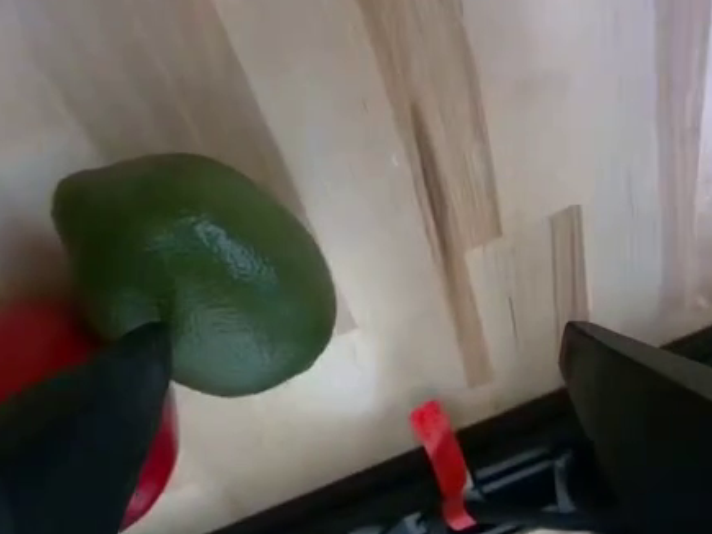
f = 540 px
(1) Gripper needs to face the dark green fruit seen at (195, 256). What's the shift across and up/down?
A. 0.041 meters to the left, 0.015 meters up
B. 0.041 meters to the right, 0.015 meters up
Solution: A
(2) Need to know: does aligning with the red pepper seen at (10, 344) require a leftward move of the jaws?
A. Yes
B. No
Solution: A
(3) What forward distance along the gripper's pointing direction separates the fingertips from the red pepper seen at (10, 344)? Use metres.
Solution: 0.015 meters.
